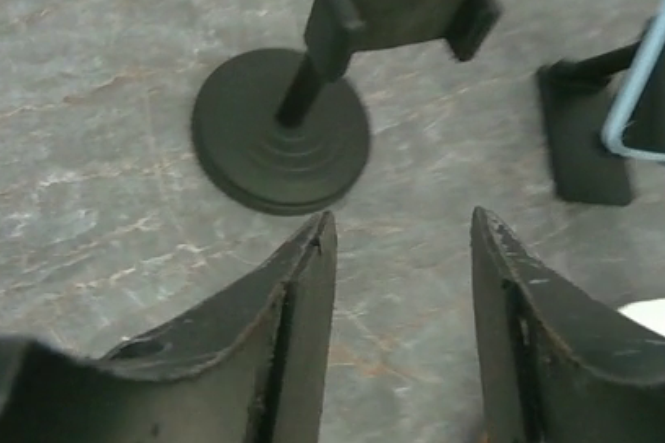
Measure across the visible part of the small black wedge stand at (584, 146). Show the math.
Real size ~ 10.8 cm
Endpoints: (582, 200), (588, 58)
Size in pixels = sqrt((588 - 582)**2 + (200 - 58)**2) = 142 px
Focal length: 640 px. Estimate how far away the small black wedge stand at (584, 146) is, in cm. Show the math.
Depth = focal length * real size / size in pixels = 640 * 10.8 / 142 = 48.7 cm
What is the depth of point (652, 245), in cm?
48.3
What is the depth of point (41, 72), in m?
0.366
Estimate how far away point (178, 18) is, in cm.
41.3
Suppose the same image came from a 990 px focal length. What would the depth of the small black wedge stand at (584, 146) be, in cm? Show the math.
Depth = focal length * real size / size in pixels = 990 * 10.8 / 142 = 75.3 cm
